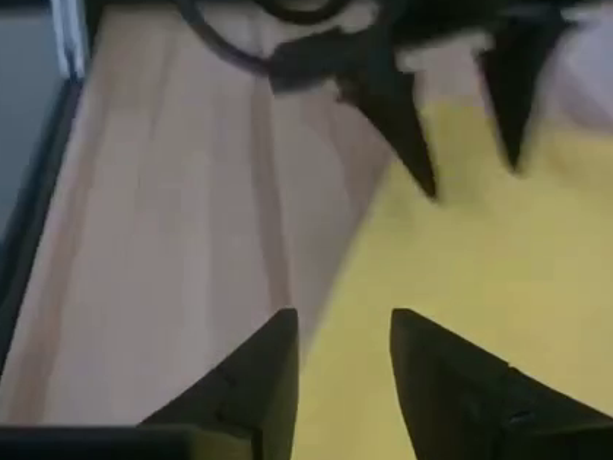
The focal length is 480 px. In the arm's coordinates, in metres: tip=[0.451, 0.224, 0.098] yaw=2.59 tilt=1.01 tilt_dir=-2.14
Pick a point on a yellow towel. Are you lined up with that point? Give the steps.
Yellow towel: at (575, 262)
Going straight down, the gripper lands at: (316, 451)
Error right in the picture ≈ 0.147 m
Error up in the picture ≈ 0.100 m
Picture right, in the arm's axes = (cos(yaw), sin(yaw)) = (cos(2.59), sin(2.59)) = (-0.852, 0.524)
Picture up, in the arm's axes = (-sin(yaw), cos(yaw)) = (-0.524, -0.852)
Move = error right × picture right + error up × picture up = 0.147 × (-0.852, 0.524) + 0.100 × (-0.524, -0.852) = (-0.178, -0.008) m
Target = tip + move = (0.451, 0.224) + (-0.178, -0.008) = (0.273, 0.216) m
Length of the move = √((-0.178)² + (-0.008)²) = 0.178 m
Lined up (within 0.02 m)? 0.178 ≥ 0.02, so no
